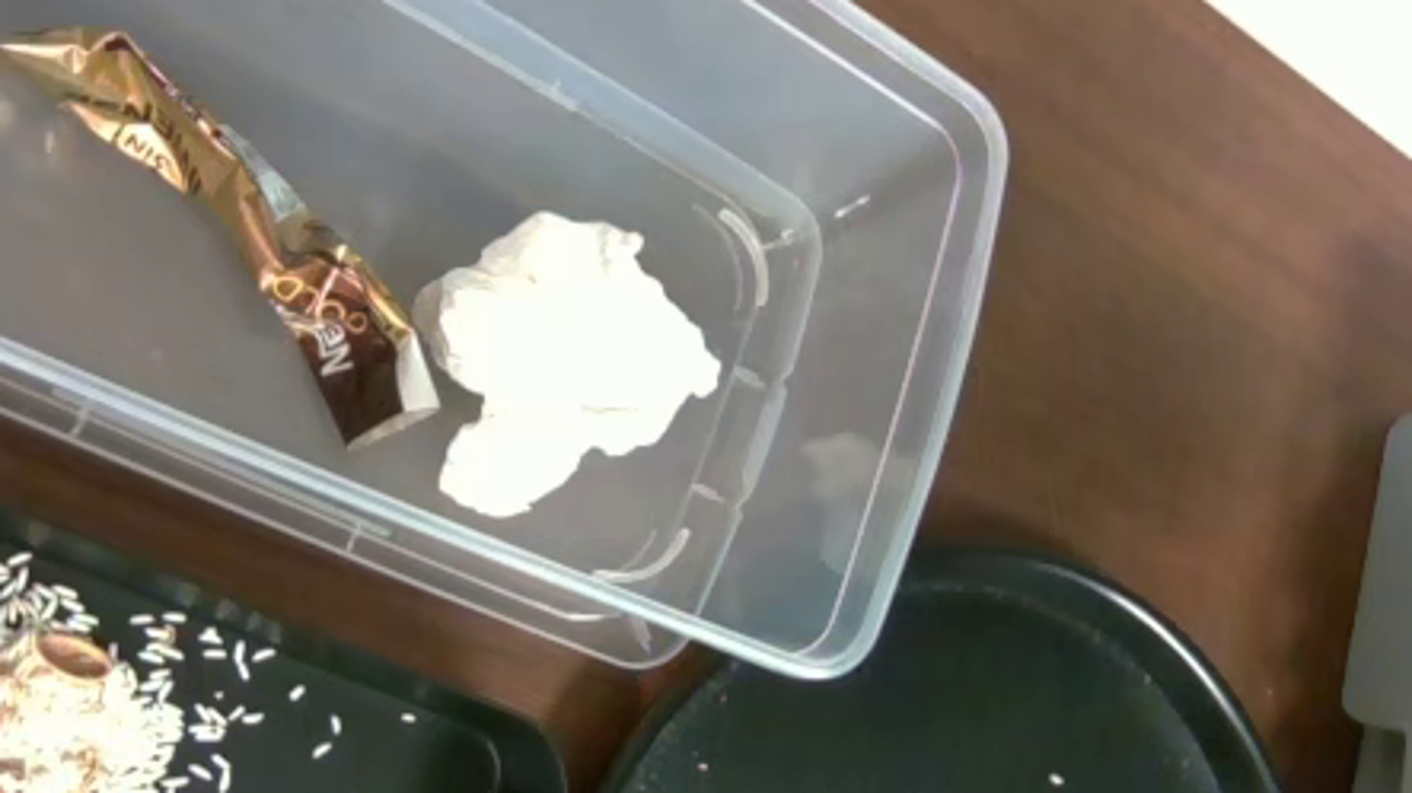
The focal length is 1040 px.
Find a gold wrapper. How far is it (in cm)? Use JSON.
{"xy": [90, 68], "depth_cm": 27.9}
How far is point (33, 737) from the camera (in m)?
0.283
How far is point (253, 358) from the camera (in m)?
0.323
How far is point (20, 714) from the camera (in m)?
0.282
